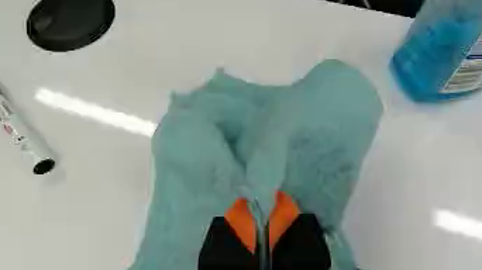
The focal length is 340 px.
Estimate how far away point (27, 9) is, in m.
0.344
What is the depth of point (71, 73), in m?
0.308
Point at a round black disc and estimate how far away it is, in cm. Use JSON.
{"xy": [72, 16], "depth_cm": 33.6}
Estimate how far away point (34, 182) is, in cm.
26.5
